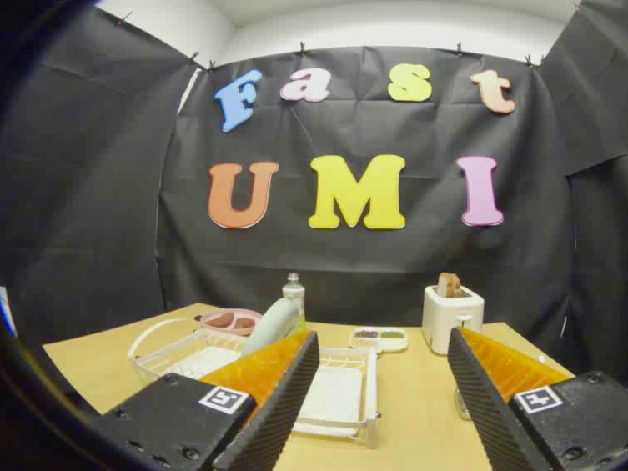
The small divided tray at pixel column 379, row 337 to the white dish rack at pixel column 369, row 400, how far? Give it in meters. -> ~0.426 m
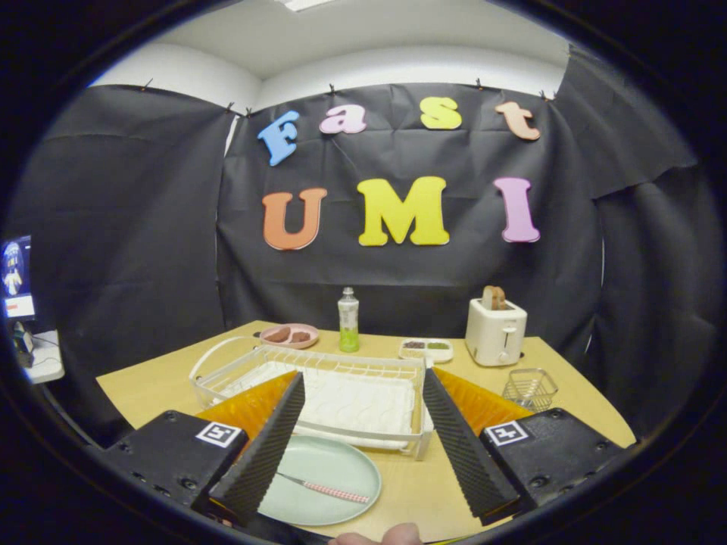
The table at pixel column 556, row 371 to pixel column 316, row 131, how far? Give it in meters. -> ~1.392 m
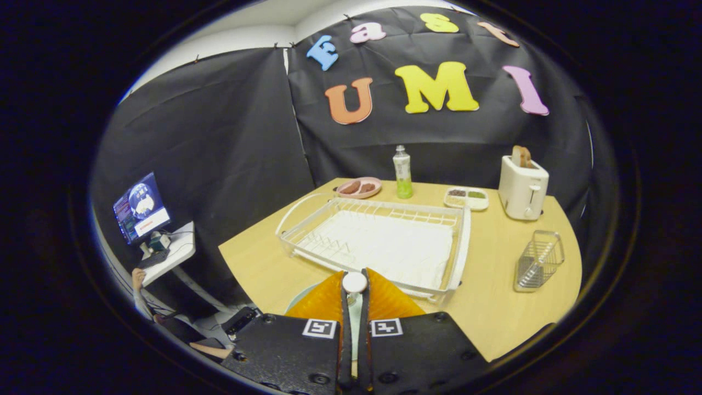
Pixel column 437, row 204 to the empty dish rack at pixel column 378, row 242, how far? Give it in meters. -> ~0.303 m
